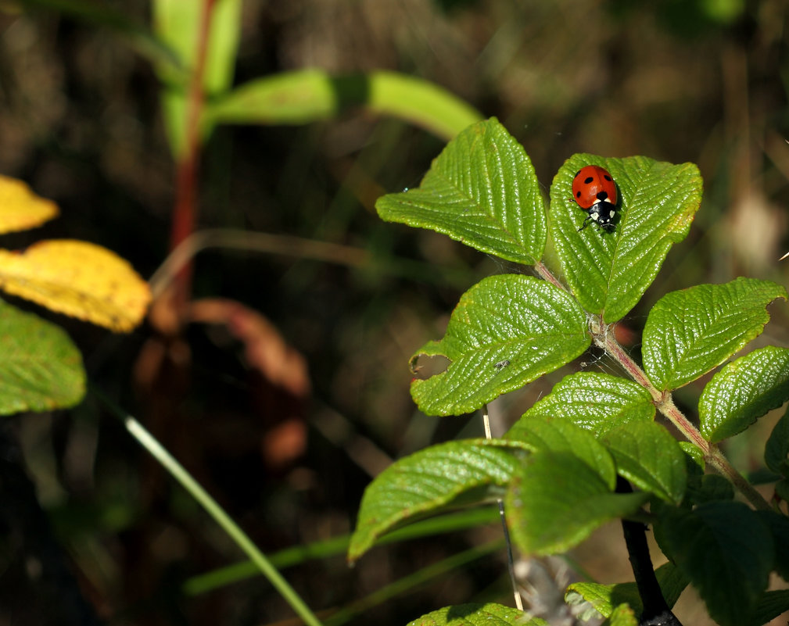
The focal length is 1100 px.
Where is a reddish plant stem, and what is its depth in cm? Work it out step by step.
Pixel: (677, 416)
Edges: (590, 325), (765, 509)
Apparent size = √((765 - 590)² + (509 - 325)²) = 254 px
True size ≈ 2.7 cm
Distance from the camera = focal length × true size / apparent size = 1100 × 2.7 / 254 = 11.7 cm
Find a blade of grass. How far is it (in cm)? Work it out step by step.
Pixel: (336, 549)
Edges: (182, 588), (495, 512)
Apparent size = √((495 - 182)² + (588 - 512)²) = 322 px
True size ≈ 5.4 cm
Distance from the camera = focal length × true size / apparent size = 1100 × 5.4 / 322 = 18.4 cm
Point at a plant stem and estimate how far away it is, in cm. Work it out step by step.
Pixel: (504, 521)
Edges: (484, 406), (518, 609)
Apparent size = √((518 - 484)² + (609 - 406)²) = 206 px
True size ≈ 2.5 cm
Distance from the camera = focal length × true size / apparent size = 1100 × 2.5 / 206 = 13.3 cm
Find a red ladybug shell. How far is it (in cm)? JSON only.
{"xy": [593, 187], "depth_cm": 13.2}
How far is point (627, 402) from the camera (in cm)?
11.5
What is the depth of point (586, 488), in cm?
9.6
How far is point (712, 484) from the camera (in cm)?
10.7
